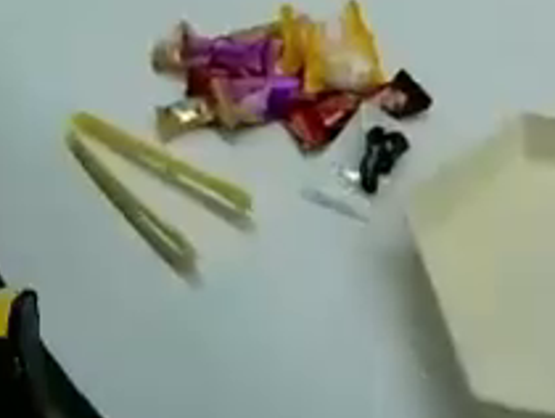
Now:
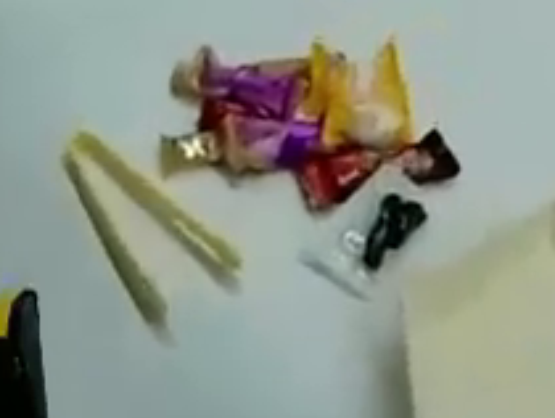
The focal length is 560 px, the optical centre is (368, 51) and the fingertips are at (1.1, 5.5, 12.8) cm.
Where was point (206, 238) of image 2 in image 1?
[215, 188]
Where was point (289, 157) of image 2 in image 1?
[276, 109]
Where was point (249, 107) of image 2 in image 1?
[232, 69]
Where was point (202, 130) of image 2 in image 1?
[191, 97]
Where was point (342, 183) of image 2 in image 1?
[328, 125]
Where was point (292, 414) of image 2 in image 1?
[319, 325]
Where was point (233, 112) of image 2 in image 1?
[218, 76]
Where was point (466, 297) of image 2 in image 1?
[457, 204]
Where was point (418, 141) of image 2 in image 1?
[390, 81]
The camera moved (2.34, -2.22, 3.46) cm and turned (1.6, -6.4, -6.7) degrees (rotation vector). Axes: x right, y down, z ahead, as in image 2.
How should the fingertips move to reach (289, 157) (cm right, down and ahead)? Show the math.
Match in image 1: (276, 109)
Lens distortion: small
With the camera's turn undone = (276, 109) rotated by (-1.6, 6.4, 6.7) degrees = (332, 117)
Parallax in x = 332 − 289 = 43 px
Pixels from centre = 332 − 368 = -36 px
Depth = (focal length × move right − pixels from centre × move ahead) ÷ parallax = (560 × 2.34 − (-36) × 3.46) ÷ 43 = (1310.4 − (-124.56)) ÷ 43 = 1434.96 ÷ 43 = 33.4 cm
Right of the camera ≈ -4.8 cm
Down from the camera ≈ 6.5 cm
From the fingertips = (right, down, depth) − fingertips = (-4.8, 6.5, 33.4) − (1.1, 5.5, 12.8) = (-5.9, 1.0, 20.6) cm
Between the fingers? no
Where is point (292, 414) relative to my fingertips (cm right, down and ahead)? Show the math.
Match in image 1: (319, 325)
Lens distortion: too large to triangulate
Depth ≈ 20.6 cm
Right of the camera ≈ -3.3 cm
Down from the camera ≈ 15.9 cm
From the fingertips = (right, down, depth) − fingertips = (-3.3, 15.9, 20.6) − (1.1, 5.5, 12.8) = (-4.4, 10.4, 7.8) cm
Between the fingers? no
